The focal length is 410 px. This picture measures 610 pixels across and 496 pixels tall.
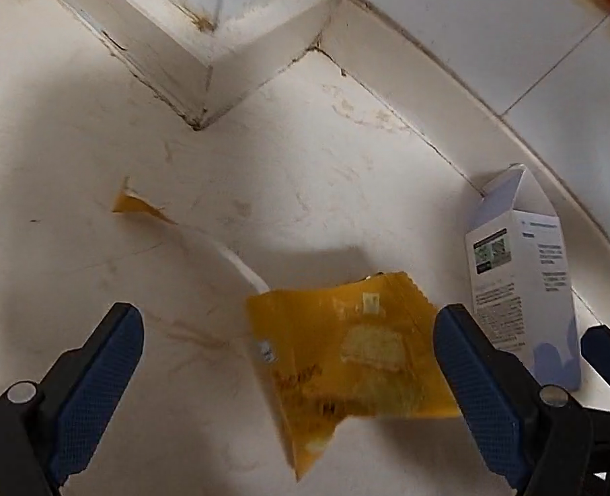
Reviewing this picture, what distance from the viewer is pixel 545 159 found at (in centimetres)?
17.1

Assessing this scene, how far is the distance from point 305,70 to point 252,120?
0.150 ft

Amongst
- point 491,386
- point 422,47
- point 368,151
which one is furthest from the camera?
point 368,151

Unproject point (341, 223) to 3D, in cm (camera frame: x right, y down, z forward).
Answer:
(1.6, -1.0, 18.0)

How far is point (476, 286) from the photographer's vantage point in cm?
18.6

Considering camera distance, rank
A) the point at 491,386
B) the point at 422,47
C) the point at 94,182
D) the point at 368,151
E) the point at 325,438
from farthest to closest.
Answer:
the point at 368,151 → the point at 422,47 → the point at 94,182 → the point at 325,438 → the point at 491,386

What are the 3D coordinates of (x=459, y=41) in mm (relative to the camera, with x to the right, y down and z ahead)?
(69, -89, 158)

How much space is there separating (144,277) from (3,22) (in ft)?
0.543

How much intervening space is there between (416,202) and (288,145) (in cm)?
6.7

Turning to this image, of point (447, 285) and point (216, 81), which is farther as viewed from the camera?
point (447, 285)

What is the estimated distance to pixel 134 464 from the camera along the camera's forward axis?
126 mm

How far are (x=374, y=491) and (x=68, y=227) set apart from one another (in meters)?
0.161

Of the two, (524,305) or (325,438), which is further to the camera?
(524,305)

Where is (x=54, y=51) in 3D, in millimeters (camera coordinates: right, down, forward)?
(-124, -94, 161)

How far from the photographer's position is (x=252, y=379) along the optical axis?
5.88 inches

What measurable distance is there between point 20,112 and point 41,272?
0.253ft

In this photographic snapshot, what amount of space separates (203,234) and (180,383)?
5.8 cm

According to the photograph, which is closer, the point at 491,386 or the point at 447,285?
the point at 491,386

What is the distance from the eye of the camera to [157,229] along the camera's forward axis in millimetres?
155

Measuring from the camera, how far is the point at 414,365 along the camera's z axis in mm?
123

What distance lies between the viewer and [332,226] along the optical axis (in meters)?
0.178

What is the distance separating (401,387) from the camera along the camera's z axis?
0.384 feet

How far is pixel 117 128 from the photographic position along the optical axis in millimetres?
161
